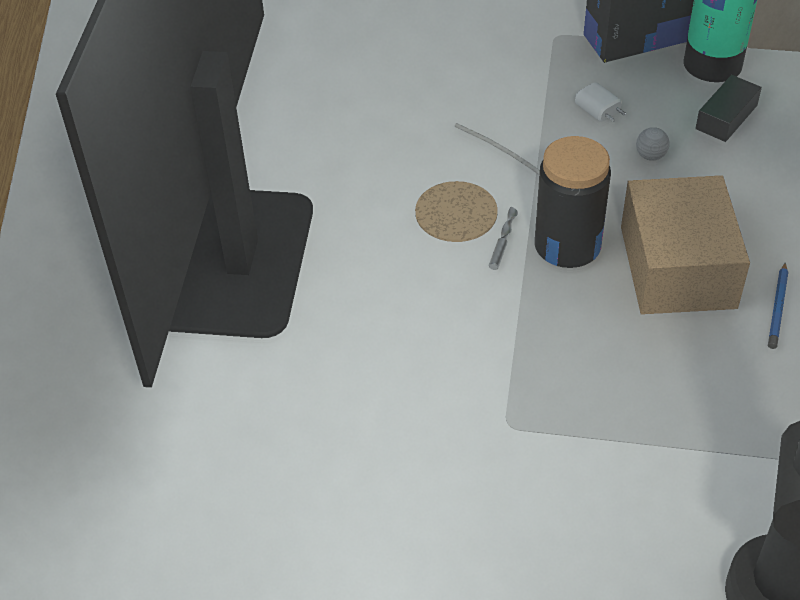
the surface at column 134, row 32-the pencil at column 778, row 307 closer to camera: the surface at column 134, row 32
the block at column 728, row 108-the surface at column 749, row 581 closer to camera: the surface at column 749, row 581
the surface at column 119, row 98-the coaster at column 456, row 211 closer to camera: the surface at column 119, row 98
spatial distance the coaster at column 456, row 211 to the surface at column 741, row 151: 36 cm
the surface at column 70, row 40 distance from lens: 174 cm
estimated 3D distance, the pencil at column 778, row 307 to the block at column 728, row 108: 30 cm
measured depth of the surface at column 741, row 151: 156 cm
